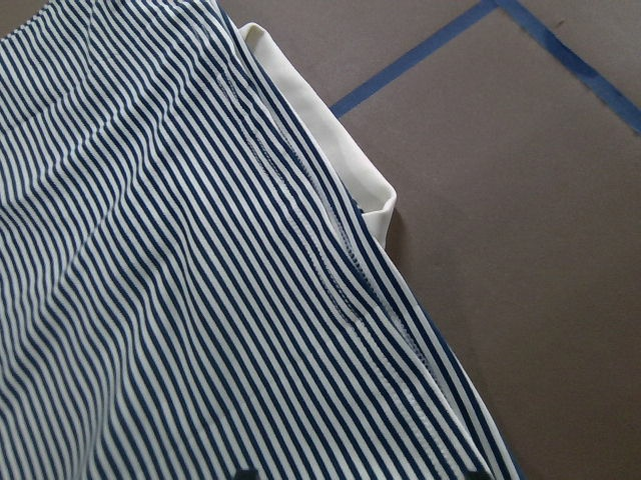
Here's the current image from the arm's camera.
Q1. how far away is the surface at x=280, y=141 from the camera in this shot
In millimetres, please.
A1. Approximately 271 millimetres.

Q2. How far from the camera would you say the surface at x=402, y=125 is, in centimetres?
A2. Approximately 26.9 centimetres.

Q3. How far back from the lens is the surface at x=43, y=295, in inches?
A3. Approximately 11.2 inches.

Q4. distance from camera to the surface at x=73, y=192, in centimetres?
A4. Approximately 30.5 centimetres.

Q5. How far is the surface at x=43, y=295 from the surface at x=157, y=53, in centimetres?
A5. Approximately 17.5 centimetres.

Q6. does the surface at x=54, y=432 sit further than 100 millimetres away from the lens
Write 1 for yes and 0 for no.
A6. 1

